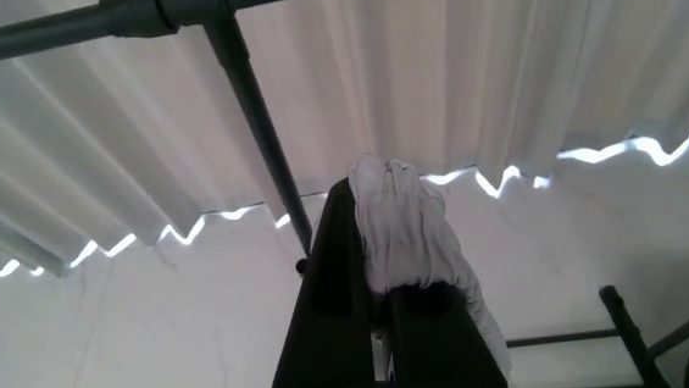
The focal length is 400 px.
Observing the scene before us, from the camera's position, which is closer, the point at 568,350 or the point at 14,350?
the point at 568,350

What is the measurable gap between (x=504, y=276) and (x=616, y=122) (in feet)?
2.101

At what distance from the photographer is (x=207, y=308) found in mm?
1346

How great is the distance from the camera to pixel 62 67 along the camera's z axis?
1020mm

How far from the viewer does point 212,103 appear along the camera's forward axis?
1.110 metres

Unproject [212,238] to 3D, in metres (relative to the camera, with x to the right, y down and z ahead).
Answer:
(-0.513, 0.175, 1.524)

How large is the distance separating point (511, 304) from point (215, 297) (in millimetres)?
975

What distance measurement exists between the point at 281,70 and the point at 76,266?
1194 mm

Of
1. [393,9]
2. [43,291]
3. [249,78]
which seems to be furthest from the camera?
[43,291]

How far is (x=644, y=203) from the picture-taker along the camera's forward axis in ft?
4.343

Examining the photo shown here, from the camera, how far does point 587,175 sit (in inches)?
56.02

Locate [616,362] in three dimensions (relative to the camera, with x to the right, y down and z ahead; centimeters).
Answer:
(72.3, 45.0, 105.7)

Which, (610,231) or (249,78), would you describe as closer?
(249,78)

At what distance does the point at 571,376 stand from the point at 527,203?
1.863ft

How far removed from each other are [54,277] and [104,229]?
0.305 metres

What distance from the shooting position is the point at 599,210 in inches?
52.48

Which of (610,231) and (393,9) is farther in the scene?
(610,231)

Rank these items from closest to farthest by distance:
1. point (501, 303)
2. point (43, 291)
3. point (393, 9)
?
1. point (393, 9)
2. point (501, 303)
3. point (43, 291)

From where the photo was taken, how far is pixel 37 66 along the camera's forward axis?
0.988 metres

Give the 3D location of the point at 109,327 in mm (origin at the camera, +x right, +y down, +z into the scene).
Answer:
(-837, 477, 1358)

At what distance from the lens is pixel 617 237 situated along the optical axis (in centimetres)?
126.7

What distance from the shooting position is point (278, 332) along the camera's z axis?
125.9 centimetres

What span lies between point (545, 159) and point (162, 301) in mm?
1428
